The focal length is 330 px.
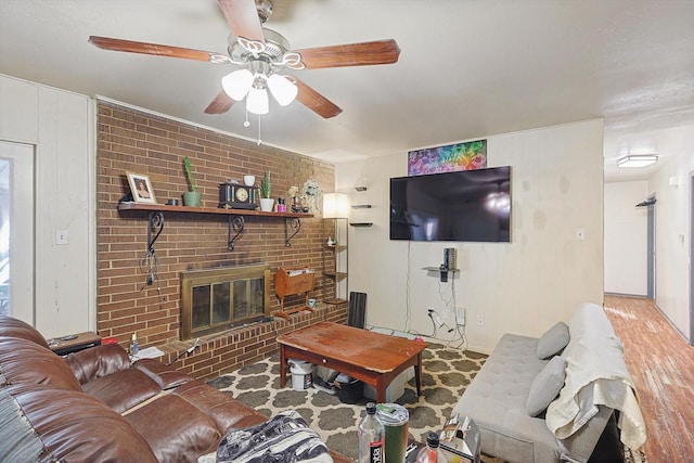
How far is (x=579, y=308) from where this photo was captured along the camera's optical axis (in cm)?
258

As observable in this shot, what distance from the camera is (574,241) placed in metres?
3.12

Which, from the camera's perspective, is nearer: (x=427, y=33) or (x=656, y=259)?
(x=427, y=33)

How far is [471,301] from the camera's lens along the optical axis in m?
3.69

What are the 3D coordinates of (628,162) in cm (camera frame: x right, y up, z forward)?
(377, 93, 445)

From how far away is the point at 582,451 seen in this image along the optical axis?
1476 mm

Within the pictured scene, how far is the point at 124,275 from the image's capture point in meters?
2.66

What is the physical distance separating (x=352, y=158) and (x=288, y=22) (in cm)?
300

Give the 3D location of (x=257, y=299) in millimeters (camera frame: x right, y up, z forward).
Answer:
(-967, -738, 3590)

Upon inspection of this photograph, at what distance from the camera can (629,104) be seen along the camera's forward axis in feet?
8.58

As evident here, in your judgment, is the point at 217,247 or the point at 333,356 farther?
the point at 217,247

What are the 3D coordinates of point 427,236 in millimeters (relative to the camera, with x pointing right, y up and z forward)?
(962, -65, 3955)

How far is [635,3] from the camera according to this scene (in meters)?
1.47

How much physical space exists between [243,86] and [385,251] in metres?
3.15

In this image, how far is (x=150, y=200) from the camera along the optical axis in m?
2.68

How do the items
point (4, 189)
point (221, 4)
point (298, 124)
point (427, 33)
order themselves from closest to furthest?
point (221, 4), point (427, 33), point (4, 189), point (298, 124)

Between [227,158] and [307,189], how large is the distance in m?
1.08

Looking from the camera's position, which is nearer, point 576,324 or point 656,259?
point 576,324

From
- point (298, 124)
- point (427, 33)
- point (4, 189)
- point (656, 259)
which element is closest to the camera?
point (427, 33)

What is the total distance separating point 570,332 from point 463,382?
3.22 ft

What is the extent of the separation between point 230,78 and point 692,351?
5243mm

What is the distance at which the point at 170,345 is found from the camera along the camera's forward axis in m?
2.84

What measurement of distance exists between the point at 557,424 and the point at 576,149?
2.55 metres
